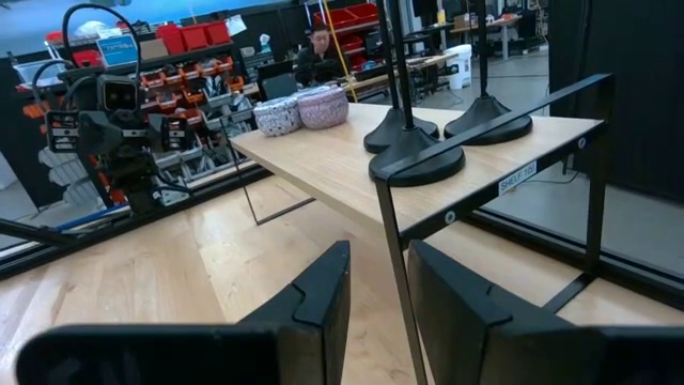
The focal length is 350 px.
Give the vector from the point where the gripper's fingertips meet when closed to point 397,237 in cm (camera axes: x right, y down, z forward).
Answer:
(1.7, 0.3, 7.0)

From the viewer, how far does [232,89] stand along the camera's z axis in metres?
2.245

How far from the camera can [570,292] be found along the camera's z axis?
12.01 inches

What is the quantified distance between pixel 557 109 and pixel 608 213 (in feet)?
2.875

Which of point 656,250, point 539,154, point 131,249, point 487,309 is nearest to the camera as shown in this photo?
point 487,309

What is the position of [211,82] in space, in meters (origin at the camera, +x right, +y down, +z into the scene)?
(-0.823, -0.698, 2.154)

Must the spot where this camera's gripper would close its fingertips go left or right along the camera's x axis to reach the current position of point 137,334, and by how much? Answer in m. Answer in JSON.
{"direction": "left", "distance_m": 0.032}

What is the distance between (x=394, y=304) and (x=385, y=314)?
1.6cm

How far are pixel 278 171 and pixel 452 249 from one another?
0.216 m

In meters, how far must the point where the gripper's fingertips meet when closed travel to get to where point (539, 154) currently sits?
0.174

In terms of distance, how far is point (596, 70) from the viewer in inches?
73.56

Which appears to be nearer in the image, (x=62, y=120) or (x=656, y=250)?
(x=62, y=120)

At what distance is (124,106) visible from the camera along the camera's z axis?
529 mm

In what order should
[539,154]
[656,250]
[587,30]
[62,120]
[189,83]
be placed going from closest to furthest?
[539,154] < [62,120] < [656,250] < [587,30] < [189,83]

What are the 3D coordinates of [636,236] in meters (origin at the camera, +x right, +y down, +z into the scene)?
(1.339, 0.190, 1.573)

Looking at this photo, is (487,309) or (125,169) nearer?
(487,309)

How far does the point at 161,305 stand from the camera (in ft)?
1.395

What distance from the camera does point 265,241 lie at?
0.514m

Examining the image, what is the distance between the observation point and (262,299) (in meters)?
0.394

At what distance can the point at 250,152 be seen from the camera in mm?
418

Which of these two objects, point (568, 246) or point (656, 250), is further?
point (656, 250)

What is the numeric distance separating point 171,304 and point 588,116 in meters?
2.364

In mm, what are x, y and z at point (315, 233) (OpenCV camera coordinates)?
(-40, 56, 506)

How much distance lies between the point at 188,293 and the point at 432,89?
16.923 feet

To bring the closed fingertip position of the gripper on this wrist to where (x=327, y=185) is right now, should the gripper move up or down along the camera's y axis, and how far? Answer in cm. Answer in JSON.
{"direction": "up", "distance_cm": 2.6}

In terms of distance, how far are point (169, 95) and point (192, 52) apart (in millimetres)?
298

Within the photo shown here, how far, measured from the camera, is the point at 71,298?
486 millimetres
